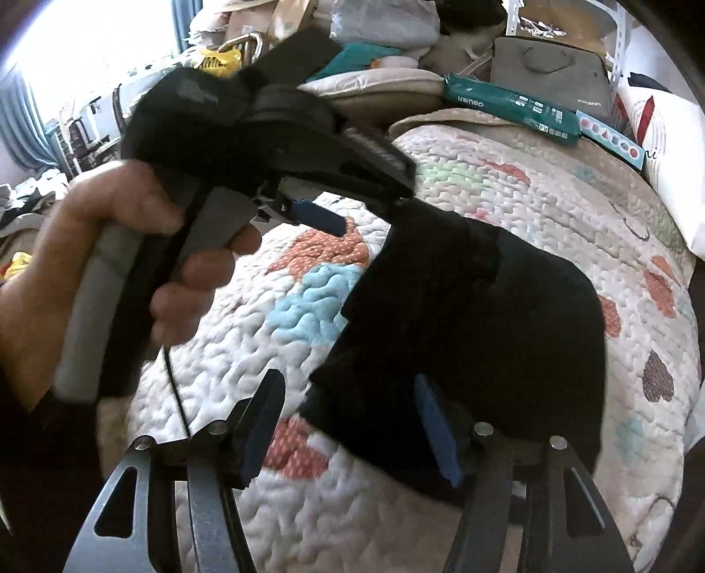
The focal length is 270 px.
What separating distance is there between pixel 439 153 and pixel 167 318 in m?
0.41

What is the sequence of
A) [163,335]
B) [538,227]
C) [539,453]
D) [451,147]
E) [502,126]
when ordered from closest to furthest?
1. [539,453]
2. [163,335]
3. [538,227]
4. [451,147]
5. [502,126]

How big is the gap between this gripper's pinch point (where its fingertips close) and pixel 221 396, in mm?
98

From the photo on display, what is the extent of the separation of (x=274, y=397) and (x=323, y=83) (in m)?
0.69

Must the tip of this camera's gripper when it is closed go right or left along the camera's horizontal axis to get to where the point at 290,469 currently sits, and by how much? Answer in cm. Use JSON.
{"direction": "left", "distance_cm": 3.5}

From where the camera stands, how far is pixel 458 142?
38.7 cm

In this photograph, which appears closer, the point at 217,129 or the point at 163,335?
the point at 217,129

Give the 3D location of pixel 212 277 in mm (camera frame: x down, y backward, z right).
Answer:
(-10, -96, -53)

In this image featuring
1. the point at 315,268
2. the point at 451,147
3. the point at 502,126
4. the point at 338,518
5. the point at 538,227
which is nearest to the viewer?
the point at 338,518

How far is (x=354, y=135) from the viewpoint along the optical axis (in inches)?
3.64

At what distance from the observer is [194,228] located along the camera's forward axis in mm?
90

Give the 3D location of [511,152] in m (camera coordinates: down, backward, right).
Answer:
(-0.278, -0.379, 0.301)

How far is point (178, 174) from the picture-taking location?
77 mm

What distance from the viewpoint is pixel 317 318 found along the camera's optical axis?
0.20 meters

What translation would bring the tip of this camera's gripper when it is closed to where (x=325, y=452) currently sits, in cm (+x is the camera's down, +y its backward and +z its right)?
(5.1, -1.2, -1.5)

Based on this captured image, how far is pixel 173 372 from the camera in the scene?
0.18 metres

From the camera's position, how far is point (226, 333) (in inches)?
7.69

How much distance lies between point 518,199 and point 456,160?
0.11 metres

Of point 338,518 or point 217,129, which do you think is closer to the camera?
point 217,129

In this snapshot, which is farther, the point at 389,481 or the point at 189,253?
the point at 389,481

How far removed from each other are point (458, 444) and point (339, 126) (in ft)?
0.39

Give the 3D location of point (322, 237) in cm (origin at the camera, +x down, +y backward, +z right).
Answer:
(-6.3, -25.4, -2.5)

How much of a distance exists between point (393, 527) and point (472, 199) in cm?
32.7

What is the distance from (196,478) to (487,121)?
2.151 ft

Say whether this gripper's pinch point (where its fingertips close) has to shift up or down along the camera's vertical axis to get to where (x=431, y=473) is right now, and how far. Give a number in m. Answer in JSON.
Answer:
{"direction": "down", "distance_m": 0.060}

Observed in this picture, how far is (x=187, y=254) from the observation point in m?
0.09

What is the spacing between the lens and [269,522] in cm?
11.5
